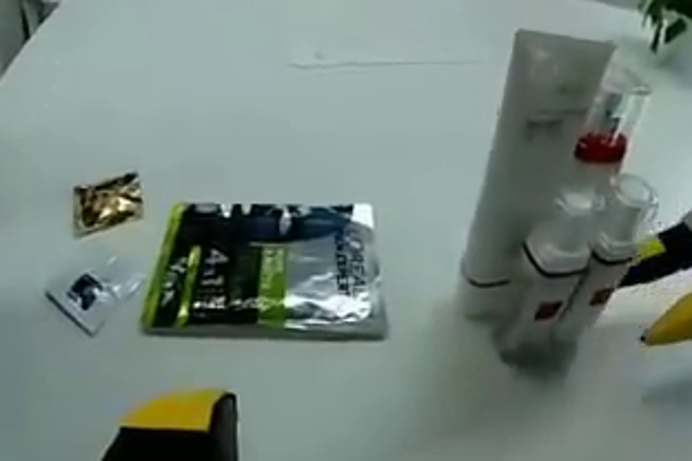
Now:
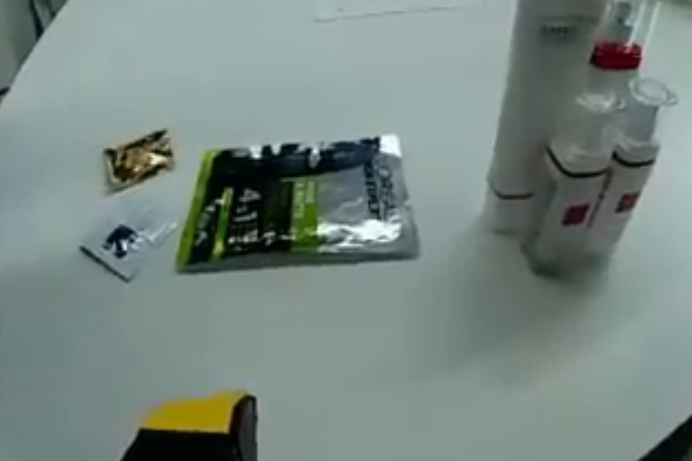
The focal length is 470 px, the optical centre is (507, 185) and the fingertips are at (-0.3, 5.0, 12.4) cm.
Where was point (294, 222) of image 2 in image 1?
[261, 292]
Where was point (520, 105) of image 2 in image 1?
[499, 195]
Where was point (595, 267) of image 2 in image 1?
[565, 358]
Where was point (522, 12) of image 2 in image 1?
[509, 101]
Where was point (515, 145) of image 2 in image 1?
[491, 233]
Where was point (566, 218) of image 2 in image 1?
[539, 312]
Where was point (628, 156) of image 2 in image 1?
[607, 254]
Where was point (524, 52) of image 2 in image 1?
[508, 141]
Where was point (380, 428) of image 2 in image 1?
out of view
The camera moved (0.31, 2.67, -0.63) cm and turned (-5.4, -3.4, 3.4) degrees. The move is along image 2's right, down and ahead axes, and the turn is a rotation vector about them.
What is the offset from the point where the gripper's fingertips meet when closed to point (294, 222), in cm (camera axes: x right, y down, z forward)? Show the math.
Same point in image 1: (261, 292)
Lens distortion: too large to triangulate
Depth by eye: about 28.5 cm
Right of the camera: about -13.9 cm
Down from the camera: about 2.4 cm
From the fingertips = (right, down, depth) - fingertips = (-13.9, 2.4, 28.5) - (-0.3, 5.0, 12.4) = (-13.6, -2.6, 16.1) cm
Between the fingers? no
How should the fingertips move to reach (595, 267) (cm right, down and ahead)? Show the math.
Same point in image 1: (565, 358)
Lens distortion: too large to triangulate
Depth by eye: about 30.9 cm
Right of the camera: about 5.9 cm
Down from the camera: about 5.5 cm
From the fingertips = (right, down, depth) - fingertips = (5.9, 5.5, 30.9) - (-0.3, 5.0, 12.4) = (6.2, 0.5, 18.5) cm
Between the fingers? no
